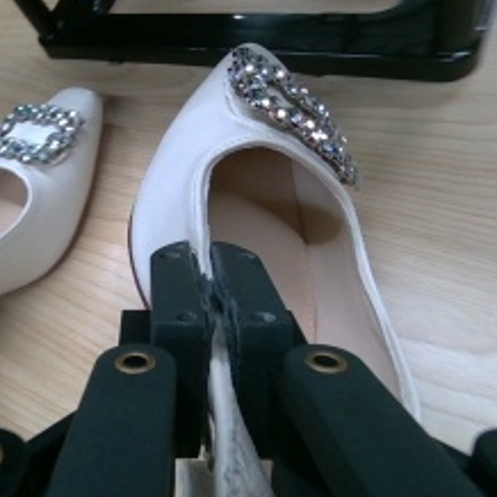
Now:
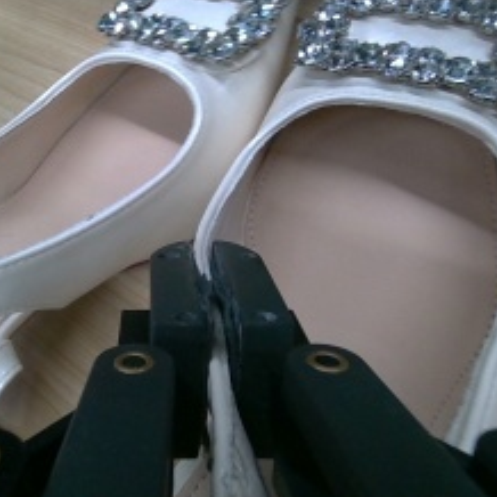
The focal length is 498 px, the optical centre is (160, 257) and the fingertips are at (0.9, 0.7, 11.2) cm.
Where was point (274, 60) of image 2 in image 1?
[87, 157]
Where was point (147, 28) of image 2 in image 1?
[4, 146]
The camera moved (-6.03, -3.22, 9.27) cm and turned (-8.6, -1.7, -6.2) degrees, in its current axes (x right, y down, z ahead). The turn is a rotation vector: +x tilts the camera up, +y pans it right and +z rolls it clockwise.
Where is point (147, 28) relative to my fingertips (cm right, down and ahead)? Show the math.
Match in image 1: (4, 146)
Lens distortion: small
Without the rotation = (4, 146) rotated by (8.6, 1.7, 6.2) degrees = (30, 49)
Shift in x = 30 - 147 = -117 px
Pixels from centre = 30 - 160 = -130 px
Depth = (focal length * move right - pixels from centre * move ahead) / shift = (498 * (-6.03) - (-130) * 9.27) / (-117) = (-3002.94 - (-1205.1)) / (-117) = -1797.84 / (-117) = 15.4 cm
Right of the camera = (x - centre x) * depth / focal length = (147 - 160) * 15.4 / 498 = -0.4 cm
Down from the camera = (y - centre y) * depth / focal length = (28 - 257) * 15.4 / 498 = -7.1 cm
Offset = (right, down, depth) - fingertips = (-0.4, -7.1, 15.4) - (0.9, 0.7, 11.2) = (-1.3, -7.8, 4.2) cm
Between the fingers? no
